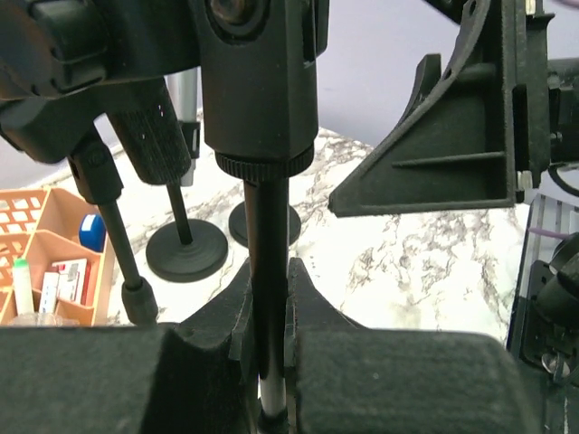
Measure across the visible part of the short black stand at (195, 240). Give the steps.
True size: about 10.4 cm
Endpoints: (160, 228), (227, 251)
Size in the image = sqrt((227 - 160)^2 + (251 - 228)^2) = 71 px
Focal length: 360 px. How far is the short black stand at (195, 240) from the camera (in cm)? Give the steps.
Distance = focal length * true size / size in the image = 360 * 10.4 / 71 = 52.7 cm
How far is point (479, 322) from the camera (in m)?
0.464
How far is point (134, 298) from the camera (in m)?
0.277
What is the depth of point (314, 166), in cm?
70.6
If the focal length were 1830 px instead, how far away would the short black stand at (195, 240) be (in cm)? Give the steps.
Distance = focal length * true size / size in the image = 1830 * 10.4 / 71 = 268.1 cm
